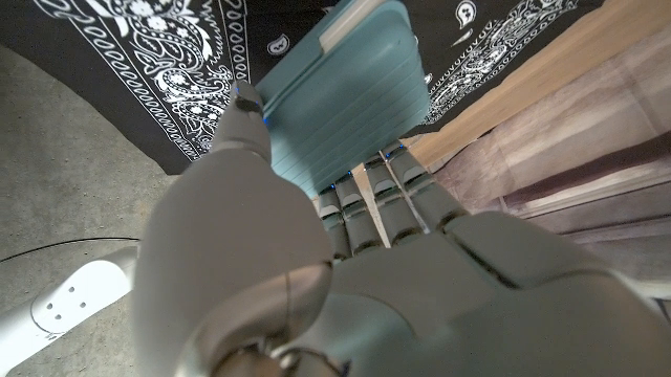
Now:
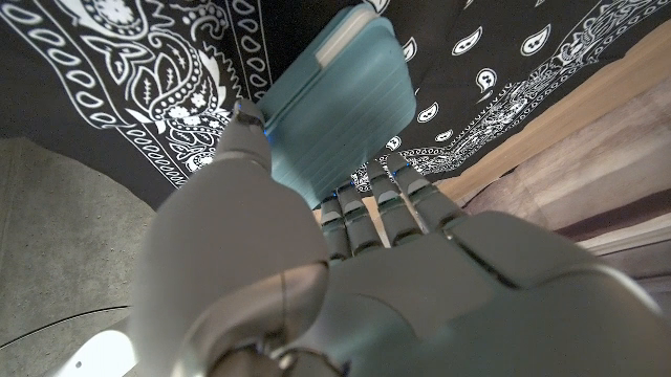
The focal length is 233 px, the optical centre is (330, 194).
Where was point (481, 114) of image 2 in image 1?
[461, 59]
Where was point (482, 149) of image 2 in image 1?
[462, 101]
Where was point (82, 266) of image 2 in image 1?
[53, 210]
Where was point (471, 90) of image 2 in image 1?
[450, 24]
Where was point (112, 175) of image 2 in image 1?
[74, 83]
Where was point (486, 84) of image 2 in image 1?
[466, 18]
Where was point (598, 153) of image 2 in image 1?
[567, 115]
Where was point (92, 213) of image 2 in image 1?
[59, 155]
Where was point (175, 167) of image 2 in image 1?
[143, 80]
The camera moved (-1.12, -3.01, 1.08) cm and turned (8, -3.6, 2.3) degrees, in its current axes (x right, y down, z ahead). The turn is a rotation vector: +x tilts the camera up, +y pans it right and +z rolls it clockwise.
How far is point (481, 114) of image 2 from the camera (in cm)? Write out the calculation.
Match in image 1: (461, 59)
Lens distortion: small, but non-square pixels can throw off triangulation
Estimated depth: about 28.9 cm
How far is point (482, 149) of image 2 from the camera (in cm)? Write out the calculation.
Match in image 1: (462, 101)
Lens distortion: small, but non-square pixels can throw off triangulation
Estimated depth: about 40.8 cm
